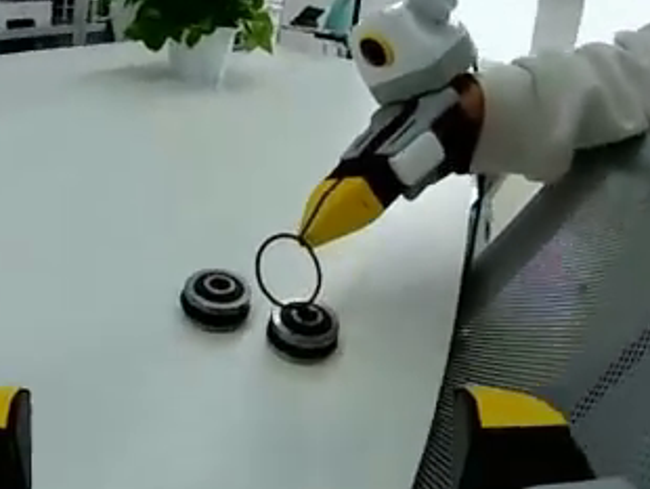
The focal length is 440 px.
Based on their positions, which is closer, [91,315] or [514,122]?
[91,315]

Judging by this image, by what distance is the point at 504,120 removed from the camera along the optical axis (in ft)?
0.96

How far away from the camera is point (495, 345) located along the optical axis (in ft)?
1.01

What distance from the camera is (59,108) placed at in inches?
22.73

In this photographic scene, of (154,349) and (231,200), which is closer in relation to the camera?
(154,349)

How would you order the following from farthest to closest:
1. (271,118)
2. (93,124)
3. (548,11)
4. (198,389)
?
(548,11), (271,118), (93,124), (198,389)

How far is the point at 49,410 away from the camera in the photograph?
0.576 feet

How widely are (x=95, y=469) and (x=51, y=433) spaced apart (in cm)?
2.9

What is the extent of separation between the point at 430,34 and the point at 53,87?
0.74 meters

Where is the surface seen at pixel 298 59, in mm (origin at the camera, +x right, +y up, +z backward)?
(-84, 666, -1508)

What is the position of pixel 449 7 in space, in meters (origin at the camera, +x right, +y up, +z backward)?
(0.086, 0.148, -0.249)

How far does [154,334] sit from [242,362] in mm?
54

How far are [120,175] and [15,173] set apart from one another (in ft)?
0.38

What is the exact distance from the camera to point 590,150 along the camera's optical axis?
13.39 inches

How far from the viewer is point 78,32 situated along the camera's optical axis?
7.117ft

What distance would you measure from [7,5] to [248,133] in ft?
7.75

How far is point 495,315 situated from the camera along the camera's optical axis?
33.5 cm

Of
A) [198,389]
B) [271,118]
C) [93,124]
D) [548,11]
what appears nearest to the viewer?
[198,389]

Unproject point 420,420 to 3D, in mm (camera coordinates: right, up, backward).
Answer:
(55, -98, -231)

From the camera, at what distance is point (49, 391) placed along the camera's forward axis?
18.5 centimetres

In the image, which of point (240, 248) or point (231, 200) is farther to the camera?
point (231, 200)

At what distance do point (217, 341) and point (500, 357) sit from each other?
0.19 metres

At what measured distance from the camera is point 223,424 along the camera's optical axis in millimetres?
202
